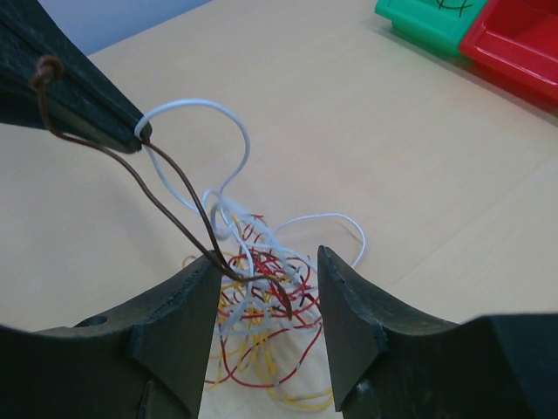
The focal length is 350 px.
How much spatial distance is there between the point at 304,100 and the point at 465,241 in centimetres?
22.1

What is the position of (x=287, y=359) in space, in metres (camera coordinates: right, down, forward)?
(0.004, 0.101, 0.237)

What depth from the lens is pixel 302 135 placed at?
0.354m

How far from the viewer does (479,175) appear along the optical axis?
0.303 metres

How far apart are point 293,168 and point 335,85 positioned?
0.426 ft

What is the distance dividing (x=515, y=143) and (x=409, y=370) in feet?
1.133

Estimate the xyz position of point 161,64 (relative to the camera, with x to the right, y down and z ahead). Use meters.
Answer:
(-0.159, -0.197, 0.457)

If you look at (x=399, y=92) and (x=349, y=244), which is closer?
(x=349, y=244)

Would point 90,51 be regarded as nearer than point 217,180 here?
No

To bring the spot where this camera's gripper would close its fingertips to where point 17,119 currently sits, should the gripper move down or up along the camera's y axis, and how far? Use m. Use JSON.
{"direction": "up", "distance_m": 0.056}

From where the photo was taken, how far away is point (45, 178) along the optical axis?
14.21 inches

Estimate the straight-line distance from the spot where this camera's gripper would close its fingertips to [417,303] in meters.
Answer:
0.151

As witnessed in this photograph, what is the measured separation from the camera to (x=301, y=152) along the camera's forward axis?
0.342m

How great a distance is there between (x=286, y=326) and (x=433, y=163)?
198mm

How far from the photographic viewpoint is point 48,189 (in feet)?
1.151

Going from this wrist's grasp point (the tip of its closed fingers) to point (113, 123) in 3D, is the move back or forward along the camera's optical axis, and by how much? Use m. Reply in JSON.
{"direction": "back", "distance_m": 0.021}

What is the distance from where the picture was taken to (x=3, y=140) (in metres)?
0.404

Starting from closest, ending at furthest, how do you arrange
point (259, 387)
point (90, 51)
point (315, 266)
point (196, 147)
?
point (259, 387), point (315, 266), point (196, 147), point (90, 51)

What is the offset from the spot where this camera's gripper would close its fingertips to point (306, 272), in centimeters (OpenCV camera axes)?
(2.5, 2.8, 12.1)

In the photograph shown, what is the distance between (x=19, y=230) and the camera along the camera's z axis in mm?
326

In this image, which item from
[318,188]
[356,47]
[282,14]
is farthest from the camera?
[282,14]

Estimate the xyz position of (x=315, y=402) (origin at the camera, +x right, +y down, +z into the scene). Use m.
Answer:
(0.022, 0.123, 0.220)

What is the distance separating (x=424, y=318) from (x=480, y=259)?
0.223 meters

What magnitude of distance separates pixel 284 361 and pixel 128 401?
0.187 meters

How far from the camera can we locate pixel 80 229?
12.53 inches

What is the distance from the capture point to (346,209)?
0.299 meters

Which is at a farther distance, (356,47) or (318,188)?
(356,47)
